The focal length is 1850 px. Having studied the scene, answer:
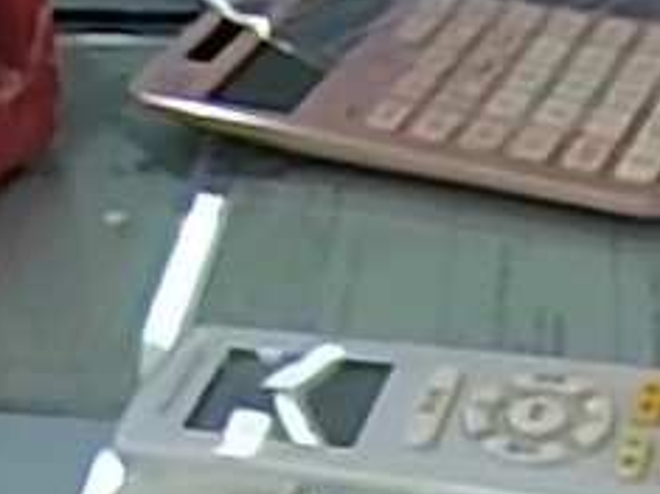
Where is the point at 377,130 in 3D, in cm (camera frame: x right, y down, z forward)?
(1.4, -3.5, 55.8)

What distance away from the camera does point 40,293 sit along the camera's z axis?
53.4 cm

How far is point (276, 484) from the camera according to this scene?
0.42 meters

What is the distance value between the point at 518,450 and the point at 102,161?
220 mm

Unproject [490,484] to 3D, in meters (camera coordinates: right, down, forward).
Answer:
(0.034, 0.051, 0.410)

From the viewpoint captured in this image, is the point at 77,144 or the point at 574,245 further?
the point at 77,144

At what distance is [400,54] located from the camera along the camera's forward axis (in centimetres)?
59.6

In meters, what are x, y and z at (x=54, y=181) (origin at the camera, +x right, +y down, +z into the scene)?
(-0.087, -0.021, 0.585)

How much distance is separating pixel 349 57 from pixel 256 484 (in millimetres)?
215

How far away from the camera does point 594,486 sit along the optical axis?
0.40 m

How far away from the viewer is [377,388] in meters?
0.45

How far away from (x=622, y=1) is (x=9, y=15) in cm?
19.9

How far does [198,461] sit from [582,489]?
8.7 centimetres

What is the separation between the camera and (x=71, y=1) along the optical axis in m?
0.68

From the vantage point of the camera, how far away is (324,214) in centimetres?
56.2

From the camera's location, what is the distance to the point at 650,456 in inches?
16.06

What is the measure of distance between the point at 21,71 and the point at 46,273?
6.7cm

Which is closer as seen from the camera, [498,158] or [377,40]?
[498,158]

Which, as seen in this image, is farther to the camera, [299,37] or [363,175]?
[299,37]

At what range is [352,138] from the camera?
56.1 centimetres

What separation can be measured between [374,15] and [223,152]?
3.36 inches
